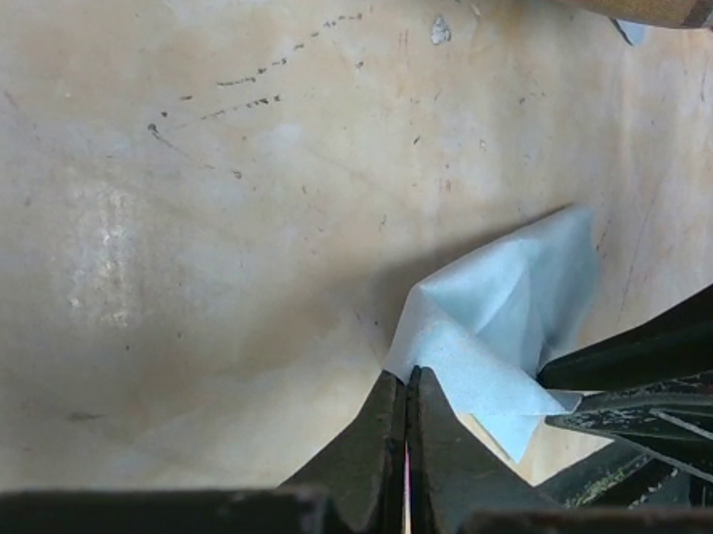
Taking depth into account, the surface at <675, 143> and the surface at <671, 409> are 0.175 m apart.
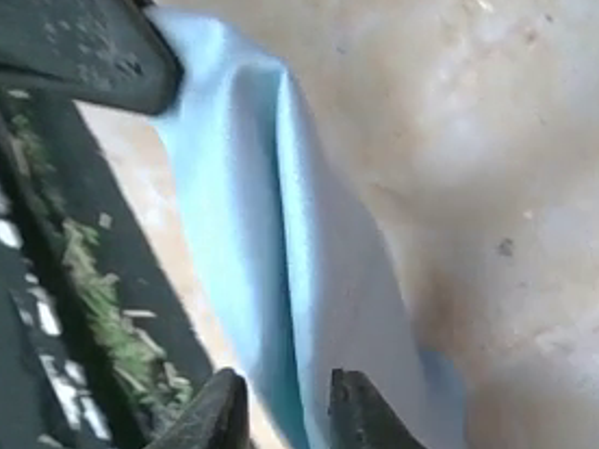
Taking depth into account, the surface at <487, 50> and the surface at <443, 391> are 0.084 m apart.
